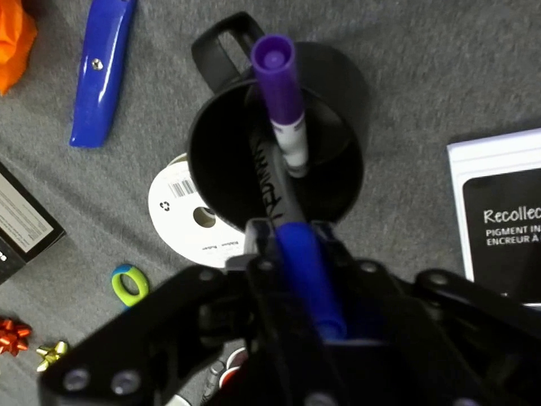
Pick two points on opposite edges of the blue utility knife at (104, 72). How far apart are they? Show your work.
Physical span ≈ 3.3 cm
Edges: (79, 68), (121, 76)
Apparent span = √((121 − 79)² + (76 − 68)²) = 43 px
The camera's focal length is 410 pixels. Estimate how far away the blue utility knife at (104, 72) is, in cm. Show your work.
Depth = focal length × physical span ÷ apparent span = 410 × 3.3 ÷ 43 = 31.5 cm
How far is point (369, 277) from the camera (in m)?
0.12
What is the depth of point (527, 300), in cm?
27.2
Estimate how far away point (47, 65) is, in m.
0.34
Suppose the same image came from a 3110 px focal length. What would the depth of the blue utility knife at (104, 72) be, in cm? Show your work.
Depth = focal length × physical span ÷ apparent span = 3110 × 3.3 ÷ 43 = 238.7 cm
